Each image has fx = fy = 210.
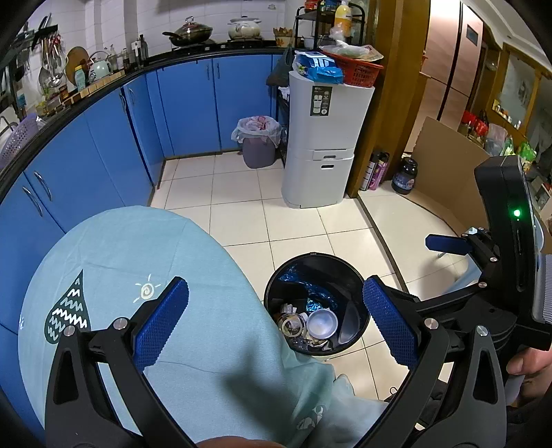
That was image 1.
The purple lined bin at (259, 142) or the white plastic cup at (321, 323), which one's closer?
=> the white plastic cup
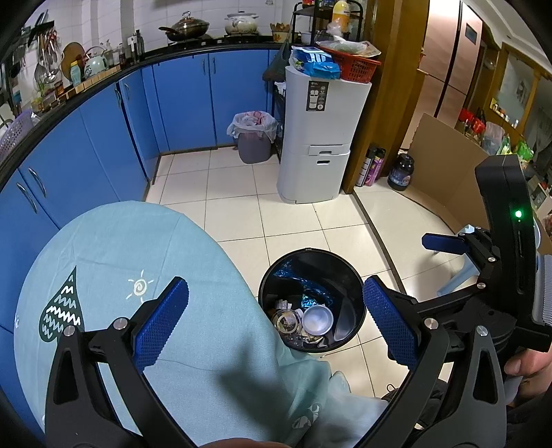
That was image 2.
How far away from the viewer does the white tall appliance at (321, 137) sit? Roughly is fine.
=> 89 cm
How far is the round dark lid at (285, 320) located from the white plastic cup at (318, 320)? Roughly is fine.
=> 9 cm
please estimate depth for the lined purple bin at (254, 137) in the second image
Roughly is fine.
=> 126 cm
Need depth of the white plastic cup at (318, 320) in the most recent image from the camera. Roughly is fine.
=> 55 cm
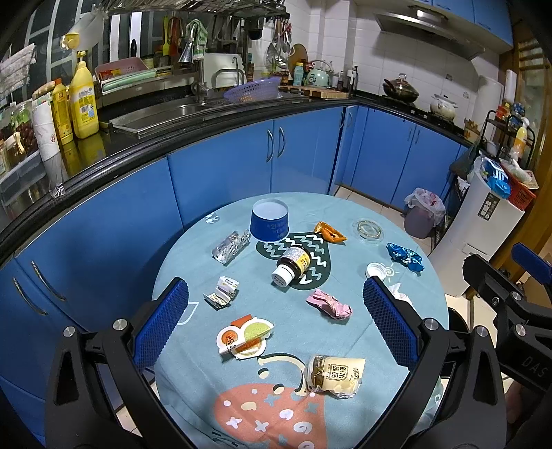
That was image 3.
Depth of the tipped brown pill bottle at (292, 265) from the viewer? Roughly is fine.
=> 32 cm
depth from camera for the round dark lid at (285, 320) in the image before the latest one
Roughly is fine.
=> 55 cm
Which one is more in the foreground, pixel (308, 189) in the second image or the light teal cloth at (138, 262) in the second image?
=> the light teal cloth at (138, 262) in the second image
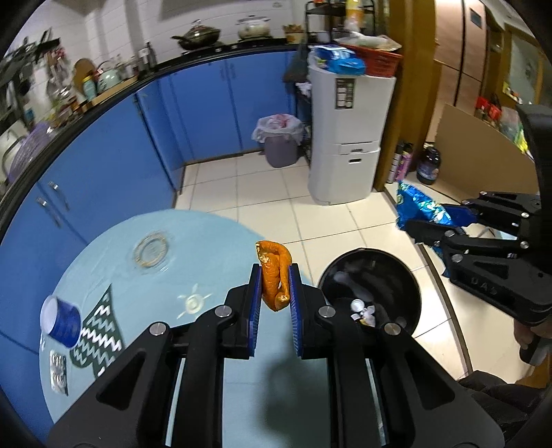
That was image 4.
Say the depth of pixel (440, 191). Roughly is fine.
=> 109 cm
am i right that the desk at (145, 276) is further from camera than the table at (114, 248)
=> no
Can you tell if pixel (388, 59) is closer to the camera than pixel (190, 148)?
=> yes
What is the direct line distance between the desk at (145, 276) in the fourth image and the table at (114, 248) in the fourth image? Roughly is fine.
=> 11 cm
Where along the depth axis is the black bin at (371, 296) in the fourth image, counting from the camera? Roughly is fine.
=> 54 cm
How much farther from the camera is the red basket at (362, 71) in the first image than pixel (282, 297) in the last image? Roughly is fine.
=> 51 cm
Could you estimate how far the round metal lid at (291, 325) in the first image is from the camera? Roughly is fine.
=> 54 cm
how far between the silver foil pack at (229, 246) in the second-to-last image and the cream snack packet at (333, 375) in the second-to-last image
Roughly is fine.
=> 26 cm
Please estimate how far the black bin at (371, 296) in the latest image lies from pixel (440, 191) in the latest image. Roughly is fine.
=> 107 cm
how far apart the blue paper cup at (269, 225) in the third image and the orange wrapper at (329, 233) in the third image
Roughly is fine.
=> 13 cm
